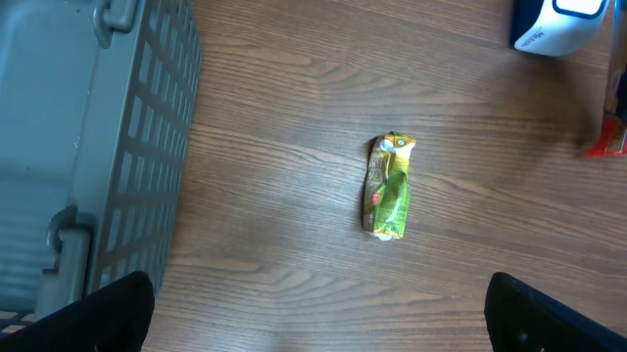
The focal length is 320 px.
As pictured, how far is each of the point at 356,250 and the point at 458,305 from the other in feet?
0.54

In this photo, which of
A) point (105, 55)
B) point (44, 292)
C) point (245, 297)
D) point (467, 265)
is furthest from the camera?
point (467, 265)

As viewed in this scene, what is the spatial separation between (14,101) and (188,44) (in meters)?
0.25

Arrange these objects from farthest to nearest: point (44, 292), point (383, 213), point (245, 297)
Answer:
point (245, 297)
point (383, 213)
point (44, 292)

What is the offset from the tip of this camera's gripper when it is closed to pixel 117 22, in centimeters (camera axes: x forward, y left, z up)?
(7.2, 10.5, 11.6)

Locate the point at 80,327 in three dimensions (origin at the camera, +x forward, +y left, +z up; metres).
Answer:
(0.069, 0.052, -0.033)

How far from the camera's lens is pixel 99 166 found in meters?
0.17

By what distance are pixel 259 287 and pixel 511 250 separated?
35.7 centimetres

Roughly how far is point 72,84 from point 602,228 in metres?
0.76

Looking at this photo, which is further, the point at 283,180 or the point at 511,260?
the point at 511,260

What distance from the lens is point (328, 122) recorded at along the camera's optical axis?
432 mm

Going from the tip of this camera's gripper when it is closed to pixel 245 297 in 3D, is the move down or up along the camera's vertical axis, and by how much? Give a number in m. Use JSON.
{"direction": "down", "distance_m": 0.121}

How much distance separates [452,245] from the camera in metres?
0.44

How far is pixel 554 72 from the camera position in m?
0.47

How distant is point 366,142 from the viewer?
43.6 cm

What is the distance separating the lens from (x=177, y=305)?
39.7 centimetres

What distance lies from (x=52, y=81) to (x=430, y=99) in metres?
0.49

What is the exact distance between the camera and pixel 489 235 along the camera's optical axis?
447mm

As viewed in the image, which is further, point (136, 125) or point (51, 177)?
point (51, 177)

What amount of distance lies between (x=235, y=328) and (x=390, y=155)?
29.4cm

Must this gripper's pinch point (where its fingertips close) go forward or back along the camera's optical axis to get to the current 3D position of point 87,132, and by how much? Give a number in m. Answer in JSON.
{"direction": "forward", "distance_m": 0.075}

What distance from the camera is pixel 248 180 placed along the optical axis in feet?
1.36

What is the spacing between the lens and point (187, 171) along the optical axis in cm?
40.6

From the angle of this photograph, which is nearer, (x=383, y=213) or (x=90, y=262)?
(x=90, y=262)

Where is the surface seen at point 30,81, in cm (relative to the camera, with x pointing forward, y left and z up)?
(38.7, 35.0, 11.8)

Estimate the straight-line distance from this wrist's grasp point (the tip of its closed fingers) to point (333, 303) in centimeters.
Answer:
34.9

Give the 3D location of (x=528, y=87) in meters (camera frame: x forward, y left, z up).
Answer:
(0.469, -0.317, 0.134)
